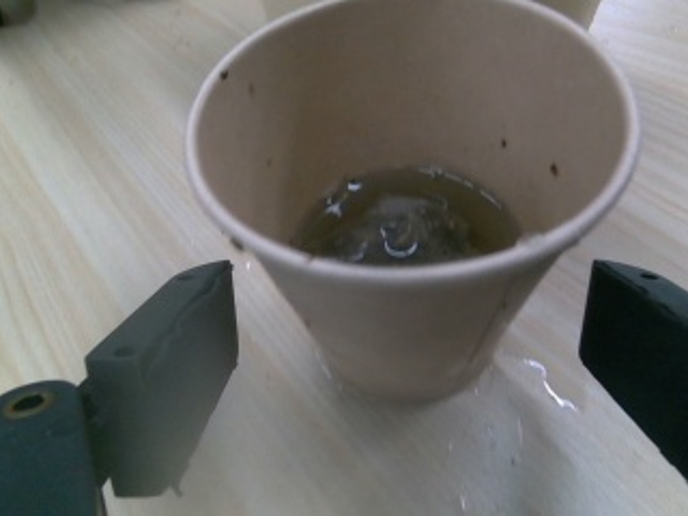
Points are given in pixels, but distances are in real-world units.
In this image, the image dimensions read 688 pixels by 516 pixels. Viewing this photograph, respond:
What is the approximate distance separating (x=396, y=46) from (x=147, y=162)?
0.134m

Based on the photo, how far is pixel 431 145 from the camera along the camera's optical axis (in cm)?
12.1

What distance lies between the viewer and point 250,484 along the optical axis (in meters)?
0.122

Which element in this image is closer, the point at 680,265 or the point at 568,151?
the point at 568,151

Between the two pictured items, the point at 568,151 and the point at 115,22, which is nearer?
the point at 568,151

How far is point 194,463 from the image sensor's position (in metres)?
0.127

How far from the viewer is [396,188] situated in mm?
125

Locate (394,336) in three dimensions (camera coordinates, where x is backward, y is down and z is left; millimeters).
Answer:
(-79, 13, -9)

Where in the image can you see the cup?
(407, 203)

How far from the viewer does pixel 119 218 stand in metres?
0.183

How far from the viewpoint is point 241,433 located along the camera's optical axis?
0.426 feet

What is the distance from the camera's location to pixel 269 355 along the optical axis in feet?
0.466

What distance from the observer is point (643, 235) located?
0.149m

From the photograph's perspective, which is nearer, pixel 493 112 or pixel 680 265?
pixel 493 112

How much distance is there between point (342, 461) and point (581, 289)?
0.288ft

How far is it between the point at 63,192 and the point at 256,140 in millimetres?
136

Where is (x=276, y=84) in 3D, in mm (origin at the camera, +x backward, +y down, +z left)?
(-98, -36, 14)
